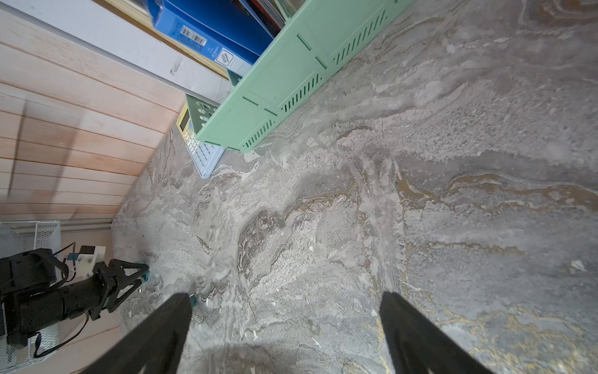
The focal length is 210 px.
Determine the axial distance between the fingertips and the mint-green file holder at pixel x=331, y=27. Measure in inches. about 6.9 in
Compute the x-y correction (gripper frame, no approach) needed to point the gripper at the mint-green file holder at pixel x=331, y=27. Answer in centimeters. right 4.0 cm, up 12.3 cm
